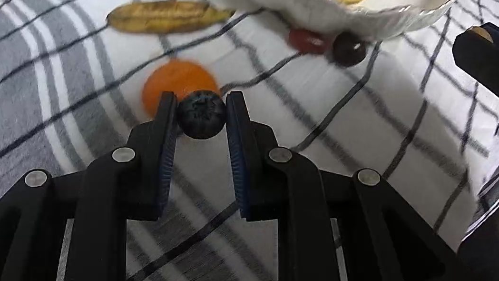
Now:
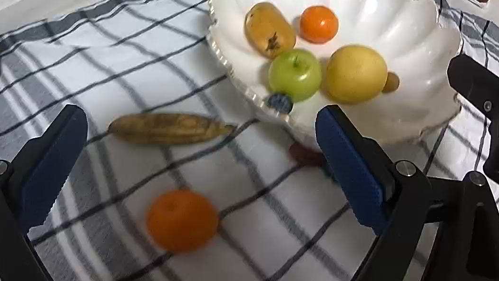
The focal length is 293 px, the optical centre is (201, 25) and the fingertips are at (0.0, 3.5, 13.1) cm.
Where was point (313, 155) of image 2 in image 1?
[312, 38]
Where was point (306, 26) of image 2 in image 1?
out of view
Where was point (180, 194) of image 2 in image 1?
[177, 63]
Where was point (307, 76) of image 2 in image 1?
out of view
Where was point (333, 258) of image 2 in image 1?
[344, 148]
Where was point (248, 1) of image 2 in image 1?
out of view
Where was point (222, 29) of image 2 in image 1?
out of view
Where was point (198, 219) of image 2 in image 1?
[197, 84]
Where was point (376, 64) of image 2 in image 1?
out of view
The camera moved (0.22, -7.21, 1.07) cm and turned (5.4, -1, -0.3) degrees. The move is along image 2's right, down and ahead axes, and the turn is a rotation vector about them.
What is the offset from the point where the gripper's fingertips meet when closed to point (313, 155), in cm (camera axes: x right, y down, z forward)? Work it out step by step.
In image 1: (312, 38)
Lens distortion: too large to triangulate
Depth by eye ≈ 21.3 cm
Right of the camera ≈ 9.3 cm
Down from the camera ≈ 10.7 cm
Offset = (right, down, depth) - fingertips = (9.3, 10.7, 21.3) - (0.0, 3.5, 13.1) = (9.3, 7.2, 8.2) cm
If I closed now, would that point be between the fingertips? no
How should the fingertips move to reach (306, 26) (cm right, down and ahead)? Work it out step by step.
In image 1: out of view, so can't triangulate
Depth by eye ≈ 31.2 cm
Right of the camera ≈ 11.7 cm
Down from the camera ≈ 0.1 cm
Offset = (right, down, depth) - fingertips = (11.7, 0.1, 31.2) - (0.0, 3.5, 13.1) = (11.7, -3.4, 18.1) cm
If I closed now, would that point be between the fingertips? no
